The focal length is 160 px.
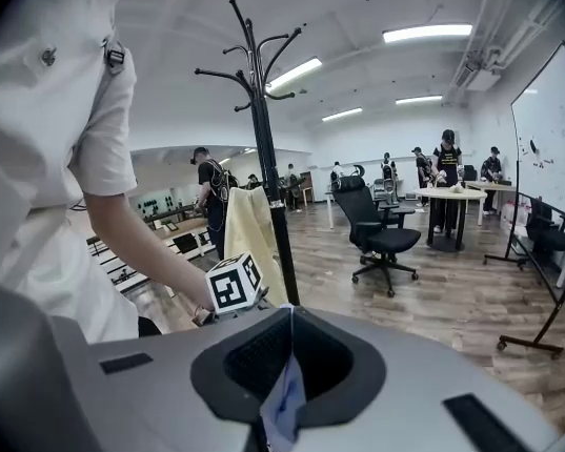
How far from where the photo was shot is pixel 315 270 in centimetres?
186.3

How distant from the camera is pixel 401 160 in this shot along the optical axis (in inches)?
169.09

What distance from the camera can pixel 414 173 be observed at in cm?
417.9

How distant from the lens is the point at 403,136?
12.901 ft

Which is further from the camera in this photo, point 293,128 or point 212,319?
point 293,128

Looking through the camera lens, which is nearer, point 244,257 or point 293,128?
point 244,257

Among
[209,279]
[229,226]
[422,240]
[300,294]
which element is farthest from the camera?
[422,240]

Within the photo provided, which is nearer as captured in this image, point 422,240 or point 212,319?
point 212,319

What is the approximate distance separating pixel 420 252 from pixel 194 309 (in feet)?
9.139

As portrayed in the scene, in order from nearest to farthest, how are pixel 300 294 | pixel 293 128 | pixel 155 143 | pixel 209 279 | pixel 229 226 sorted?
pixel 209 279
pixel 229 226
pixel 300 294
pixel 155 143
pixel 293 128

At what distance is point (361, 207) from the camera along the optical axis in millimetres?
1609

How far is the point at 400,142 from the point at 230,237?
597.6cm

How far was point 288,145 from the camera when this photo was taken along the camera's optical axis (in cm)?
503.0

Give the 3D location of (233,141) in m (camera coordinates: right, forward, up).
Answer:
(-1.206, 3.557, 2.038)

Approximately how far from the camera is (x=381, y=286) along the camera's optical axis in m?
1.304

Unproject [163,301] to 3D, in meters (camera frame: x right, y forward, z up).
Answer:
(-1.555, 1.704, -0.955)

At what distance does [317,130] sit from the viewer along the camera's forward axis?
545.4cm

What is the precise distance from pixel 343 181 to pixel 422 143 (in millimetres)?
4660

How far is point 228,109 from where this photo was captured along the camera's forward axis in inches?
130.64

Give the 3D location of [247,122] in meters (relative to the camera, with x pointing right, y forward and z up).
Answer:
(-0.942, 3.798, 2.733)

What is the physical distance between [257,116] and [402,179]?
586.7 centimetres

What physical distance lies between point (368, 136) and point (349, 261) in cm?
487.3

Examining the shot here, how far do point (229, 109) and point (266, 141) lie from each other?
4019mm
